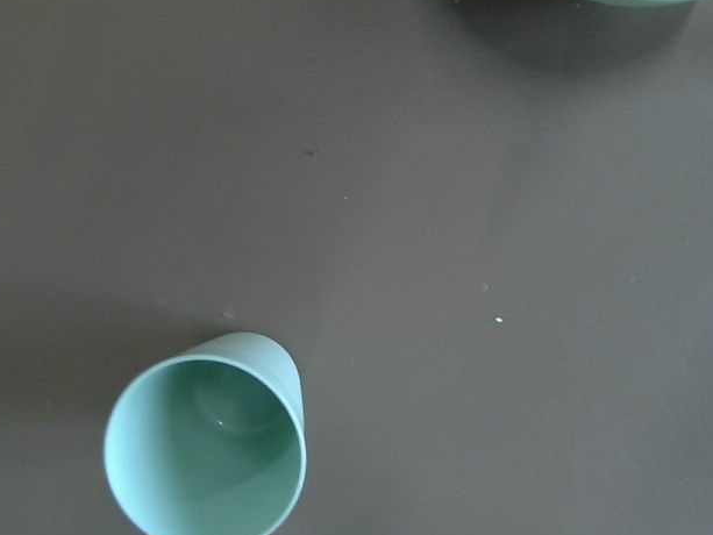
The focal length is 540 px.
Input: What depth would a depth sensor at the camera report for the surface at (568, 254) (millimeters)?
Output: 276 mm.
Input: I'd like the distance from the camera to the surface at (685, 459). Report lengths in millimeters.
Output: 290 mm.
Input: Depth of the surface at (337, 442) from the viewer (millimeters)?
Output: 289 mm.
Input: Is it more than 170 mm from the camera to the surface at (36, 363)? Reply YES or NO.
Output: YES.
